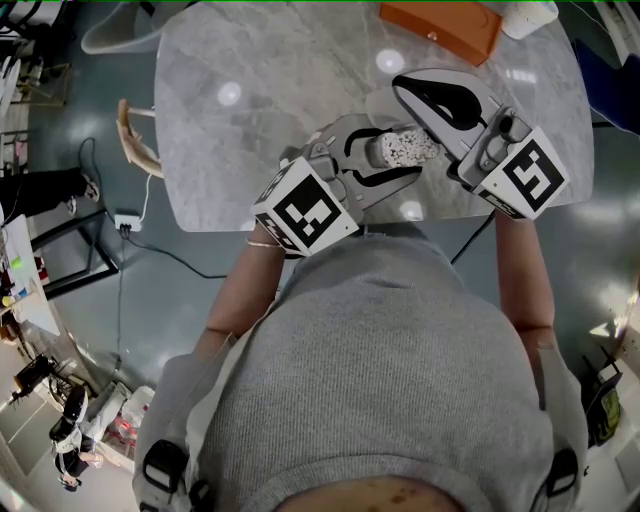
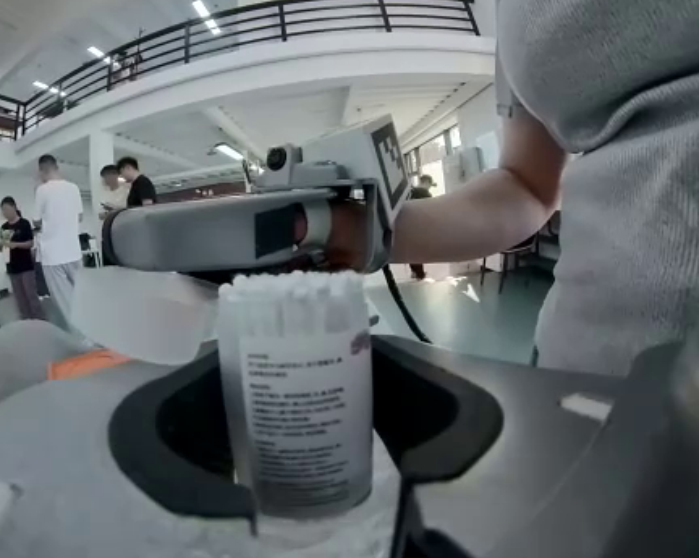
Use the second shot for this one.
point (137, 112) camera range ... 168 centimeters
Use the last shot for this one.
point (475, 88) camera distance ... 266 centimeters
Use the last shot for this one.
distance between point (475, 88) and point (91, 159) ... 537 centimeters
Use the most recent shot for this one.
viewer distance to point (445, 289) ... 265 centimeters
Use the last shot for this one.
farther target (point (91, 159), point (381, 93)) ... Point (381, 93)
